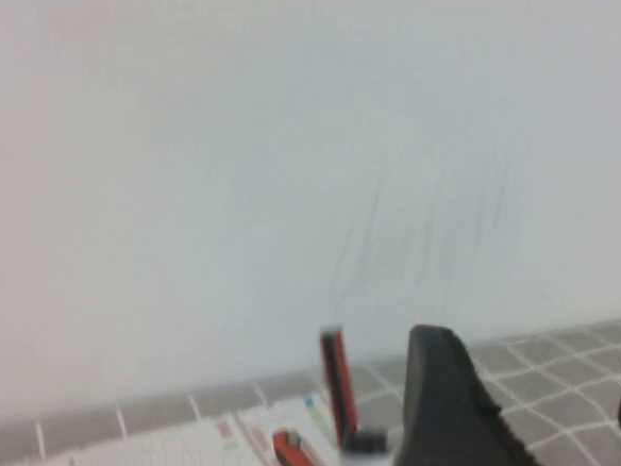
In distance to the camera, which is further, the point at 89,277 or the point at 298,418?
the point at 298,418

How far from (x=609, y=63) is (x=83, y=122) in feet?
1.29

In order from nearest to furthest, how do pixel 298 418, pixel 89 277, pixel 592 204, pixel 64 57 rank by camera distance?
pixel 64 57, pixel 89 277, pixel 298 418, pixel 592 204

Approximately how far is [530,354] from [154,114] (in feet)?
1.31

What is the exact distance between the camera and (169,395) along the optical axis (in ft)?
1.46

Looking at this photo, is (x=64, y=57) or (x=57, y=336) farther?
(x=57, y=336)

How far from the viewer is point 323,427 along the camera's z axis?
450 millimetres

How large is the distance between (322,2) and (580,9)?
0.21 metres

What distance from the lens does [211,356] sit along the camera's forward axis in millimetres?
447

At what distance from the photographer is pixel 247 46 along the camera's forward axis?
0.37 m

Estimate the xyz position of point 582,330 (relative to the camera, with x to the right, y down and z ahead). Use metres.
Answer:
(0.262, 0.094, 0.633)

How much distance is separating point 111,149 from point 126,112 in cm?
2.2

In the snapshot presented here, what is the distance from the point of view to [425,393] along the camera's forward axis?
0.09 m

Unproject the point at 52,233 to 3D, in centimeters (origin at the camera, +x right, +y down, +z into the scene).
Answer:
(-14.5, 0.0, 36.1)

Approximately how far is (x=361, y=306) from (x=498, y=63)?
201mm

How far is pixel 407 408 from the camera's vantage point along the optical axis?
0.281 feet

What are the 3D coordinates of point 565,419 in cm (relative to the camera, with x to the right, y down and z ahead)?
(19.3, 14.2, 49.6)

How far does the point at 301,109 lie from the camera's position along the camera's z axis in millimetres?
400

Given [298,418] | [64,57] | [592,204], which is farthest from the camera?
[592,204]

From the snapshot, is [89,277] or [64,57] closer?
[64,57]

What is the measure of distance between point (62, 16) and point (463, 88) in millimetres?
263

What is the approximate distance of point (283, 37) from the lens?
1.230 ft

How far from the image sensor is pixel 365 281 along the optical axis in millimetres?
483
